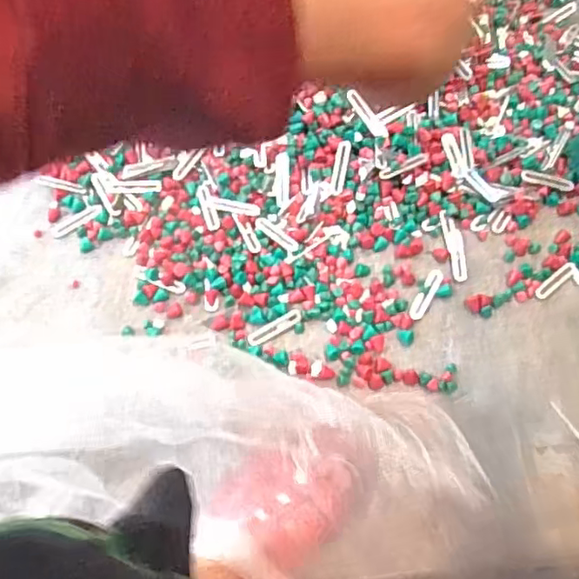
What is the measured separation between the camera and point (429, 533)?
1.368 ft

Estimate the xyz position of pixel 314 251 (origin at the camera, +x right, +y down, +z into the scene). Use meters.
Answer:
(0.026, -0.040, 0.647)

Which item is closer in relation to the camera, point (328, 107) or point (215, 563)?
point (215, 563)

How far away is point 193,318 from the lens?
0.62 metres

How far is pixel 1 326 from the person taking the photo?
0.62 meters

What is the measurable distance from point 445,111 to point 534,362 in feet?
0.95

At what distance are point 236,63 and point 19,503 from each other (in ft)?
1.68

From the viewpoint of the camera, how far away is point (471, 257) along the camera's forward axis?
64.3 centimetres

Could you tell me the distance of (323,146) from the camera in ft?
2.20

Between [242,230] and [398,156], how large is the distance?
187 millimetres

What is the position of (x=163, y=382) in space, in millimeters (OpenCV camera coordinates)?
(-119, 88, 574)

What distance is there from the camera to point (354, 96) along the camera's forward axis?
2.159ft

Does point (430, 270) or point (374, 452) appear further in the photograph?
point (430, 270)

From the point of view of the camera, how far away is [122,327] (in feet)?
2.02

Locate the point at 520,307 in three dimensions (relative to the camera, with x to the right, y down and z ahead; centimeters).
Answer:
(23.3, 1.8, 61.7)

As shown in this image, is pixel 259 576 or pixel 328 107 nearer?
pixel 259 576

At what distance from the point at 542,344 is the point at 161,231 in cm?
40.8

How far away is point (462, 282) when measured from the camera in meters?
0.63

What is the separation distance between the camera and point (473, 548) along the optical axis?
439mm

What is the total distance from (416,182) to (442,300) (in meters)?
0.14

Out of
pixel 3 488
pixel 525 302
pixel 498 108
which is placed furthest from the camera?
pixel 498 108

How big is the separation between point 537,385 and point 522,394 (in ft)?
0.05

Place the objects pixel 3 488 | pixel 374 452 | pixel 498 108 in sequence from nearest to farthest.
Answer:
pixel 374 452, pixel 3 488, pixel 498 108
